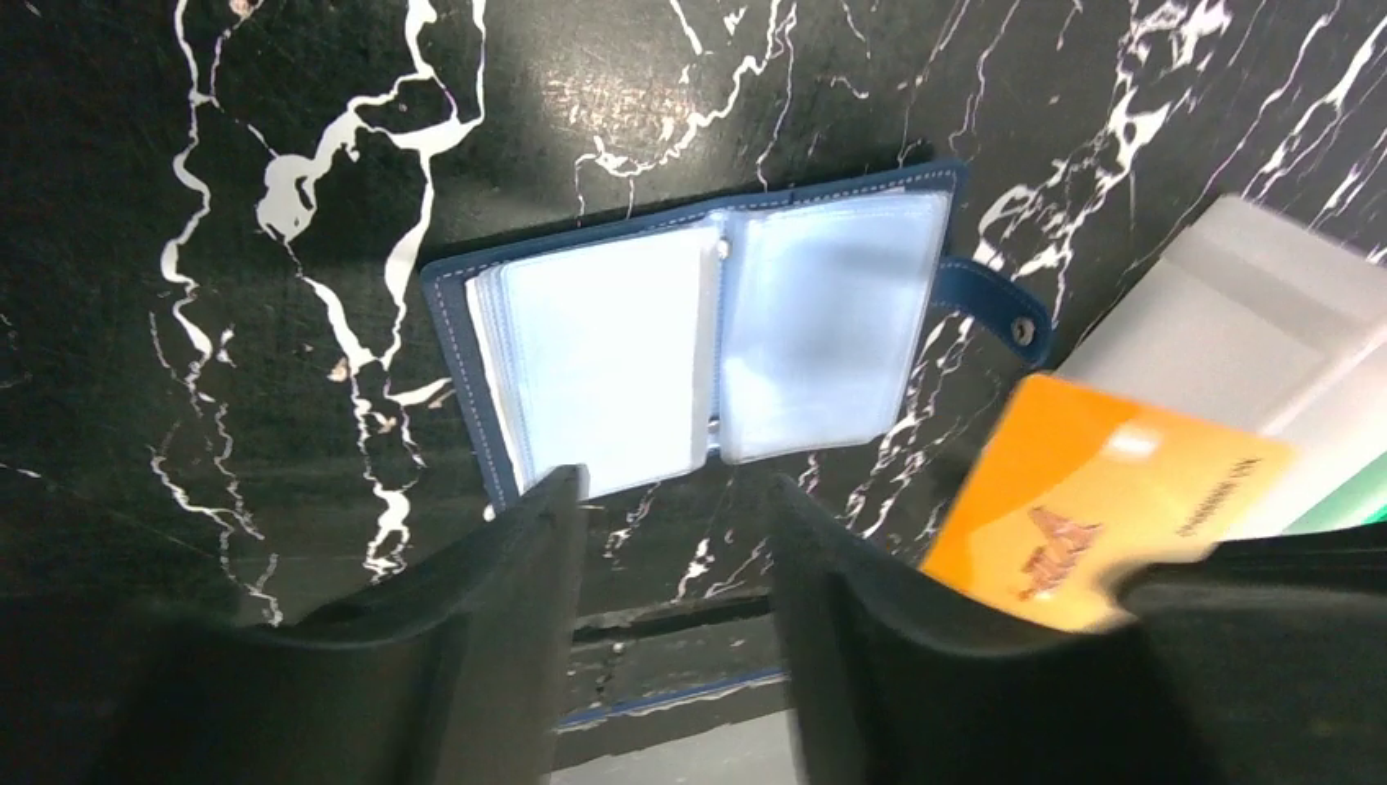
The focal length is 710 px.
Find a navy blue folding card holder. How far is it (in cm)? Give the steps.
Location: (671, 336)
Opposite edges: (456, 387), (1006, 278)
Size in the image = sqrt((1006 - 456)^2 + (387 - 278)^2) = 561 px
Real size ≈ 18.0 cm
Depth = focal length * real size / size in the image = 710 * 18.0 / 561 = 22.8 cm
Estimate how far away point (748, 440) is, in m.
0.251
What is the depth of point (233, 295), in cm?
16.4
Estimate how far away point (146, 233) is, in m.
0.148
